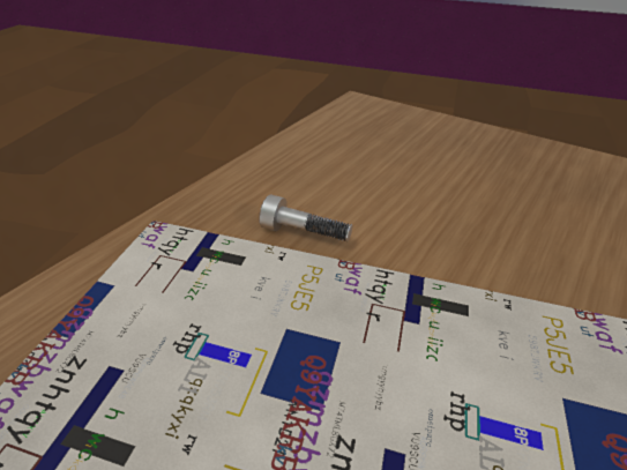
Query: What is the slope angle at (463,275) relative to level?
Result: approx. 0°
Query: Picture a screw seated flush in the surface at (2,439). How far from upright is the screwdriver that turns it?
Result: approx. 0°
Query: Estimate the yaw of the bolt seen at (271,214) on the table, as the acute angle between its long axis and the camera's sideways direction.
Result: approx. 20°
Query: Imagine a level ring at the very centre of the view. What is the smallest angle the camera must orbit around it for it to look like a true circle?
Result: approx. 54°
